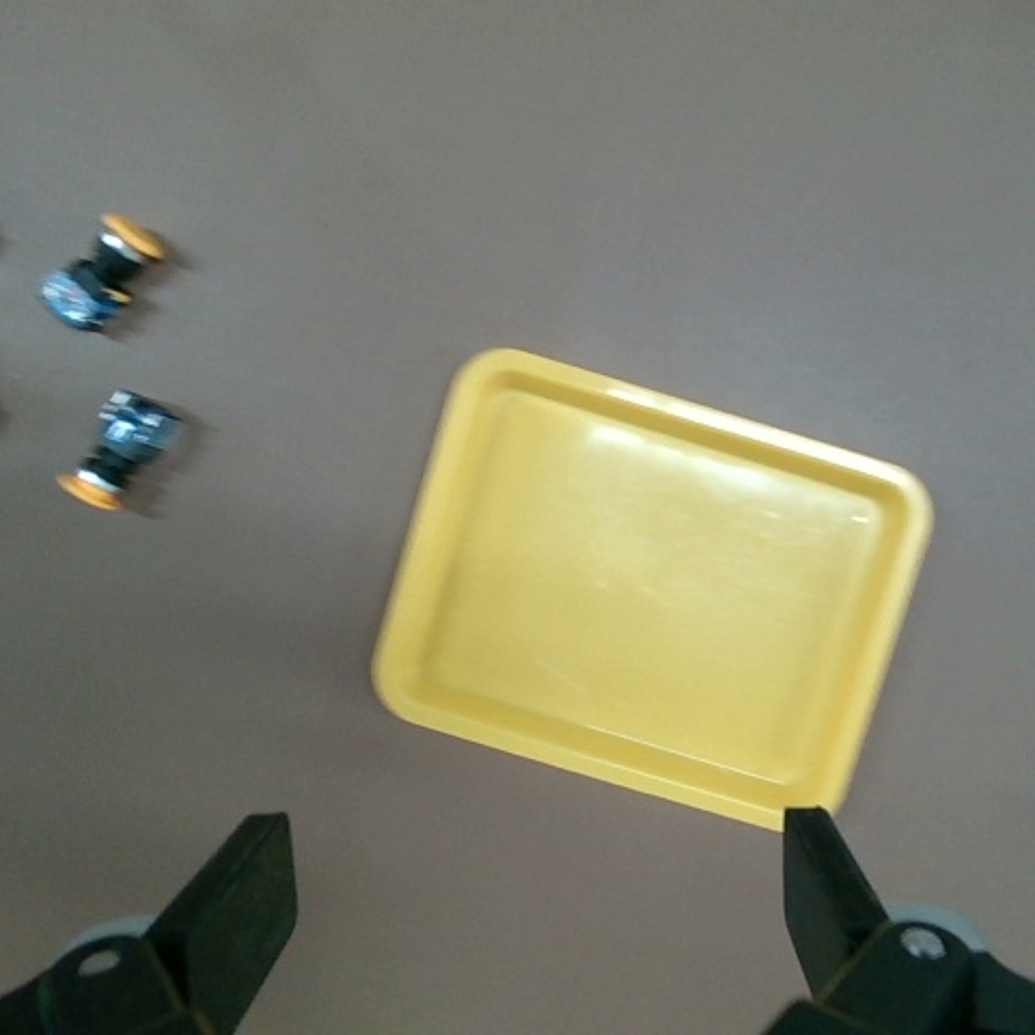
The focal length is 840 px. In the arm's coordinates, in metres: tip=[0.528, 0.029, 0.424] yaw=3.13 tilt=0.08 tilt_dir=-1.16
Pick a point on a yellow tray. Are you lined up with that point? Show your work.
Yellow tray: at (654, 591)
Where the gripper would land: (593, 580)
Offset right in the image ≈ 0.043 m
Offset up in the image ≈ -0.009 m
Image right, in the arm's axes = (cos(yaw), sin(yaw)) = (cos(3.13), sin(3.13)) = (-1.000, 0.012)
Image up, in the arm's axes = (-sin(yaw), cos(yaw)) = (-0.012, -1.000)
Move = offset right * image right + offset up * image up = 0.043 * (-1.000, 0.012) + (-0.009) * (-0.012, -1.000) = (-0.043, 0.010) m
New position = tip + move = (0.528, 0.029) + (-0.043, 0.010) = (0.485, 0.039) m
Distance to move = sqrt((-0.043)^2 + 0.010^2) = 0.044 m
Lined up (within 0.02 m)? 0.044 >= 0.02, so no
